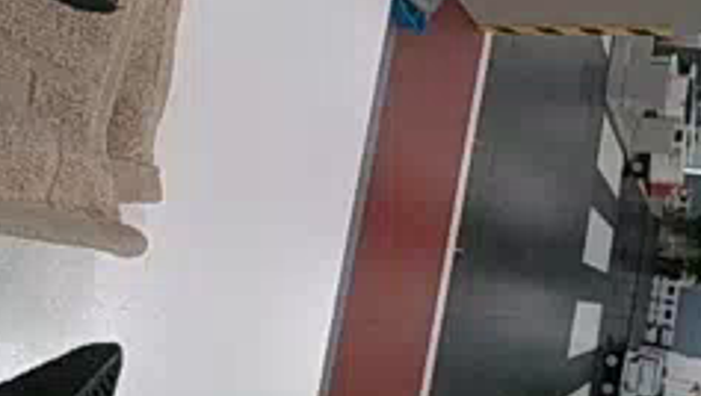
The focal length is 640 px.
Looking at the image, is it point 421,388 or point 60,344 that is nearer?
point 60,344

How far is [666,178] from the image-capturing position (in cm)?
827.1

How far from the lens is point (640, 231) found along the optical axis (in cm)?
995.1

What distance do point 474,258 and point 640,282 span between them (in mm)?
8716

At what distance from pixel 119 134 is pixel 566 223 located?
5.34 meters

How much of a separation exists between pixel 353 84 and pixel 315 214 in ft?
0.28

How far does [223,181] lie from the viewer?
0.30m

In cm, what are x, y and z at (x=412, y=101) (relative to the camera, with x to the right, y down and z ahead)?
(23.8, -36.7, 242.3)

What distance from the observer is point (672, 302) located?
12.82 meters

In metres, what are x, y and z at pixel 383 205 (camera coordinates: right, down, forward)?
(0.120, 0.024, 2.325)

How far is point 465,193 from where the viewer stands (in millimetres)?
3127

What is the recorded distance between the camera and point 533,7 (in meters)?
2.49

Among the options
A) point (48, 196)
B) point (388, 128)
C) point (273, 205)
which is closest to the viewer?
point (48, 196)

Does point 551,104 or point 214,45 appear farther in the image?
point 551,104

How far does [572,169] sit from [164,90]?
17.226ft

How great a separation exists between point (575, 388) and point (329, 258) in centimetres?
697.9

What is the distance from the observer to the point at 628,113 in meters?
6.80

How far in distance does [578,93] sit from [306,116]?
16.742 ft

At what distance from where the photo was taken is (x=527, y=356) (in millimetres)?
4600

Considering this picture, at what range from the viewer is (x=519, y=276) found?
4120mm

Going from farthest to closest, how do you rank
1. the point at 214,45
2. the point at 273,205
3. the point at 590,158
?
the point at 590,158
the point at 273,205
the point at 214,45

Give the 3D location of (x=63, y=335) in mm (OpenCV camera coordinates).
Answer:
(-104, 50, 239)

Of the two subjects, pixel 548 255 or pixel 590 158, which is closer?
pixel 548 255
